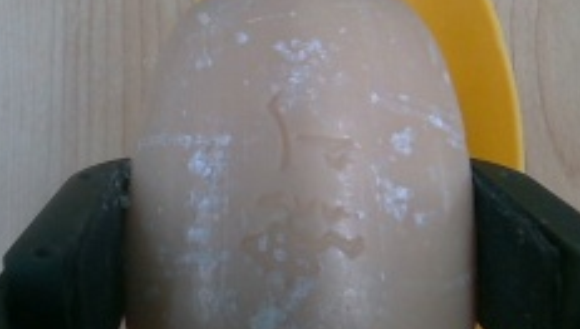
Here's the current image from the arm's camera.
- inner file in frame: No
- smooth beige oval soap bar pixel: (302,234)
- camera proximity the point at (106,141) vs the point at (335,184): point at (335,184)
